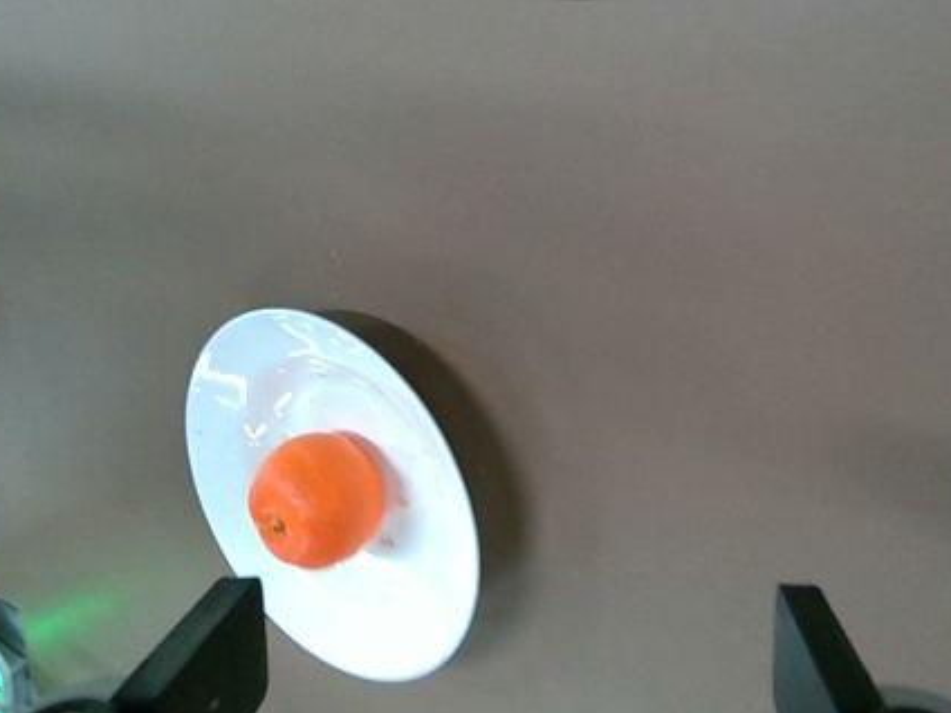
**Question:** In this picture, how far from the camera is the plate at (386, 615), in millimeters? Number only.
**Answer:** 507

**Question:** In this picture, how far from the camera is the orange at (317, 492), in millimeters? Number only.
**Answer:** 457

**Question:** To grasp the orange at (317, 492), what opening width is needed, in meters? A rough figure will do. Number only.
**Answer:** 0.07

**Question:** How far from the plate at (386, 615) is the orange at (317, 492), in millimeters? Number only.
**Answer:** 101

